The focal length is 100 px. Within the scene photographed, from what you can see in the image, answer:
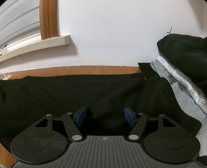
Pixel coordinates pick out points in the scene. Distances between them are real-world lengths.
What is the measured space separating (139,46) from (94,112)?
26.6cm

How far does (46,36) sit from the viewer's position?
24.5cm

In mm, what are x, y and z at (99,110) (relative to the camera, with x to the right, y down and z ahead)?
(-9, 35, 140)

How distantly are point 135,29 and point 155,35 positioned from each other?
7.5 centimetres

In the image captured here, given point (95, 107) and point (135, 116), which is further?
point (95, 107)

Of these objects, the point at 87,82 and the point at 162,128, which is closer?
the point at 162,128

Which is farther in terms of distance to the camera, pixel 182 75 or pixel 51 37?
pixel 51 37

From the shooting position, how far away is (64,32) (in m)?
0.257

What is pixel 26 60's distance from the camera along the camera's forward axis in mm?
300

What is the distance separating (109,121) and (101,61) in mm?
237

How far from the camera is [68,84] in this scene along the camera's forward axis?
209 millimetres

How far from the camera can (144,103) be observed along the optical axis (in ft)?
0.478

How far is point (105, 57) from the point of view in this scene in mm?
315

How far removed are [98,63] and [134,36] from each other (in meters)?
0.150

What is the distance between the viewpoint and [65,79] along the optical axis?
205 millimetres

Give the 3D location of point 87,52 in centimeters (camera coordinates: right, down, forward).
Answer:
(-5.9, -11.3, 30.3)

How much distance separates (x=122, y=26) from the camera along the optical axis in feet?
0.841
